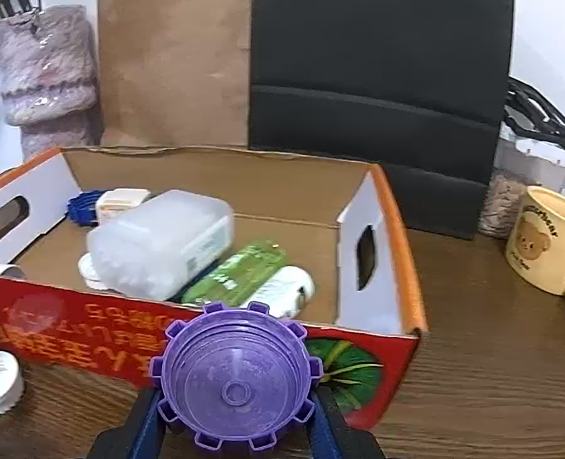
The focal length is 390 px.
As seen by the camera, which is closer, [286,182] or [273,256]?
[273,256]

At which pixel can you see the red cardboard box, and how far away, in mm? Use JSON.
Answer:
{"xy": [91, 328], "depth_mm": 161}

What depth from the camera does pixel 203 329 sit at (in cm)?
12.2

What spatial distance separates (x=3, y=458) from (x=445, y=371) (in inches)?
10.30

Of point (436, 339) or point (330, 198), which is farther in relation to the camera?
point (330, 198)

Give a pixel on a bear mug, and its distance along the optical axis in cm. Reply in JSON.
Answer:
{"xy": [556, 246], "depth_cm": 29.4}

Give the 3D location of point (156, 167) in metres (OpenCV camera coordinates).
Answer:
(-0.121, -0.063, 0.363)

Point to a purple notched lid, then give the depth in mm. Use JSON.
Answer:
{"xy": [235, 378], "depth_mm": 115}

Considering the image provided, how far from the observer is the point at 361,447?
3.23 inches

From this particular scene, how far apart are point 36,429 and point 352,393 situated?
0.163m

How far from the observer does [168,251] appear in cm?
21.4

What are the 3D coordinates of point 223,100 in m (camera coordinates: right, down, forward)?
(-0.061, -0.144, 0.406)

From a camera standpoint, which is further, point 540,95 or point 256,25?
point 540,95

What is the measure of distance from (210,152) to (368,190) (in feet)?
0.480

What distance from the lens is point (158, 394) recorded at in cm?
10.2

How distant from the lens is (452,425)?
181 millimetres

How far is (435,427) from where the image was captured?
0.179 m

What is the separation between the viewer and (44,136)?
41.2 centimetres

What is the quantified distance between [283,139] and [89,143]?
273 mm

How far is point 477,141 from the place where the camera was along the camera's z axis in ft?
1.127

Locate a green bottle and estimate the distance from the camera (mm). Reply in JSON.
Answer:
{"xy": [235, 268], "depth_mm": 242}
